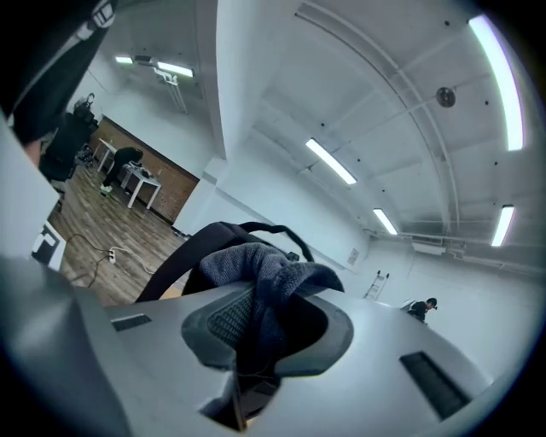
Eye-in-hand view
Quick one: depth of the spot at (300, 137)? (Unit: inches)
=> It's roughly 101.7in from the lens.
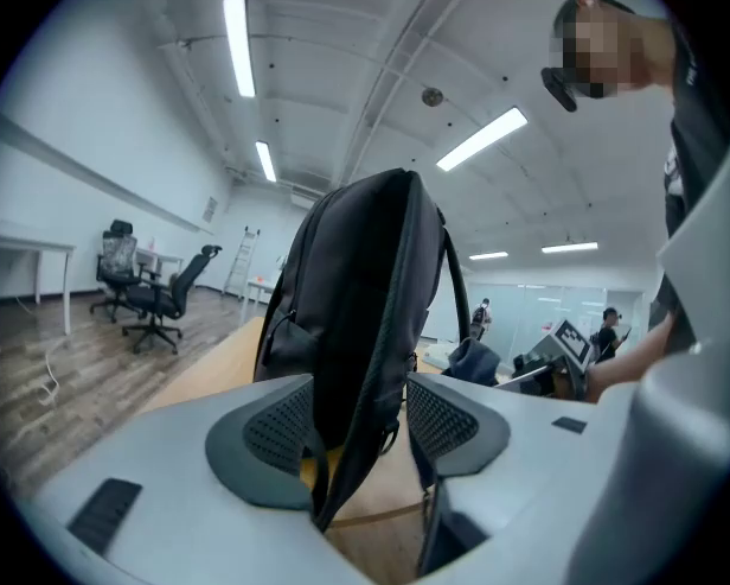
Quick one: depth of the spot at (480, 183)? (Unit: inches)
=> It's roughly 113.9in from the lens.
